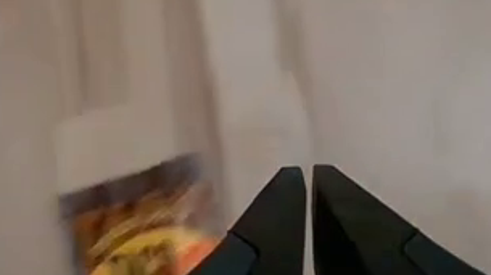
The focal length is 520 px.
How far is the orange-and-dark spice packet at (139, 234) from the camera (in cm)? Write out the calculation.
Physical span ≈ 7.2 cm
Edge pixels: (77, 256), (216, 209)
Apparent span = √((216 − 77)² + (256 − 209)²) = 147 px
Depth = focal length × physical span ÷ apparent span = 520 × 7.2 ÷ 147 = 25.5 cm
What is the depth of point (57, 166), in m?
0.276
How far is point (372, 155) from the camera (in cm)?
23.8
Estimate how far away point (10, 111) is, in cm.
29.1
